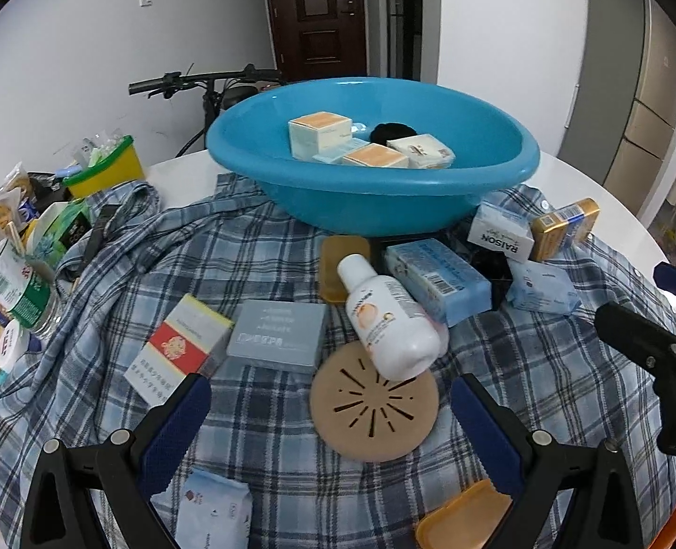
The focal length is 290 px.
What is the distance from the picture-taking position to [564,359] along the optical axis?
0.177 metres

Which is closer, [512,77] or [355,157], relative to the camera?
[355,157]

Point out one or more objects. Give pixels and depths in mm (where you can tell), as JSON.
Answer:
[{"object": "tissue pack", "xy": [214, 520], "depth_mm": 109}, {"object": "blue basin", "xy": [369, 194]}, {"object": "plaid cloth", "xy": [259, 444], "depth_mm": 160}, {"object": "white bottle", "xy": [388, 318], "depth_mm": 152}, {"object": "yellow tub", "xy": [105, 171], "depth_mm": 309}, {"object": "red-and-white pack", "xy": [181, 349], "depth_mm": 181}]

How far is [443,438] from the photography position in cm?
15.4

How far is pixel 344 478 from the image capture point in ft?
0.462

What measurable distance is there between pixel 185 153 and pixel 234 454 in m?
1.408

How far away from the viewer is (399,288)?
16.9cm

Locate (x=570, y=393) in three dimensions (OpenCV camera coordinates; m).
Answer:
(0.186, 0.090, 0.159)

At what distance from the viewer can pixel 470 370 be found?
17.7 centimetres

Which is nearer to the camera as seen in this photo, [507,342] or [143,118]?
[507,342]

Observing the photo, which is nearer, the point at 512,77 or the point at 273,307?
the point at 273,307

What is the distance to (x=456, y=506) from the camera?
0.121 meters

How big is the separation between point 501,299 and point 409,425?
0.120m

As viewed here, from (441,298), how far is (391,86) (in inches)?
14.12

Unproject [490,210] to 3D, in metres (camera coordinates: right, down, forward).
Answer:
(0.150, -0.064, 0.252)

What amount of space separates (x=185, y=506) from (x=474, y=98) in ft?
1.682

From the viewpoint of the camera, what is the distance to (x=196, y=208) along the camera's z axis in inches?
10.64

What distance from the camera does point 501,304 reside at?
21.1 centimetres
